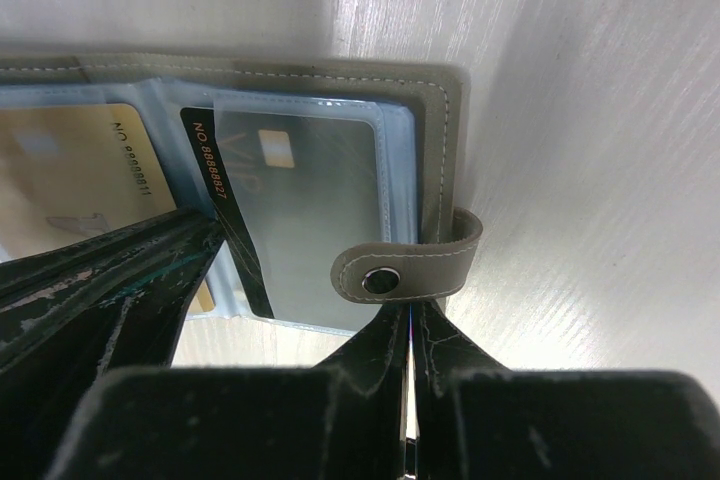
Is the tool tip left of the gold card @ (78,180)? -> Nope
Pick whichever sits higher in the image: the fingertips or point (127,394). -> The fingertips
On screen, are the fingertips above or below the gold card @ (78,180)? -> Below
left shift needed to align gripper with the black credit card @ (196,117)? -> Yep
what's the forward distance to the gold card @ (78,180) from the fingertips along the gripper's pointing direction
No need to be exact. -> Around 1 cm
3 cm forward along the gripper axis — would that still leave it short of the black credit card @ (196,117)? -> Nope
